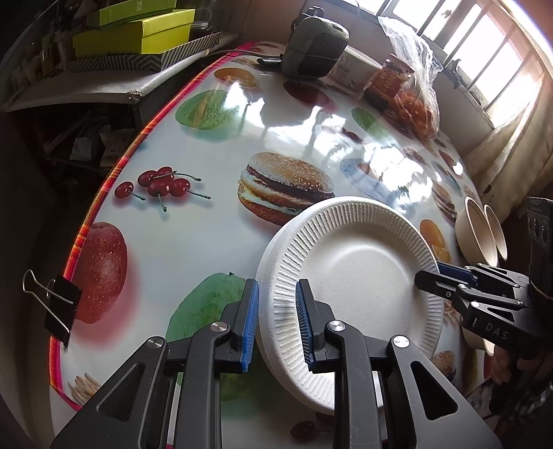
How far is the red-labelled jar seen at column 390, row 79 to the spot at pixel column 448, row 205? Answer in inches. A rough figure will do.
My estimate is 11 inches.
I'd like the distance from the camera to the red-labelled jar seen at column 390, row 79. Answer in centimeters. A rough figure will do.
Roughly 31 centimeters.
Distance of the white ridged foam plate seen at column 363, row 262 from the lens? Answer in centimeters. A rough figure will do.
16 centimeters from the camera.
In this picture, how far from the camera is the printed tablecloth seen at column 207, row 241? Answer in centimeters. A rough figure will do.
15 centimeters, roughly.
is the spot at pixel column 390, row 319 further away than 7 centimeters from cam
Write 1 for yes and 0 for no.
1
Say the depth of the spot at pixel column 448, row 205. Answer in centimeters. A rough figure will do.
Close to 29 centimeters.
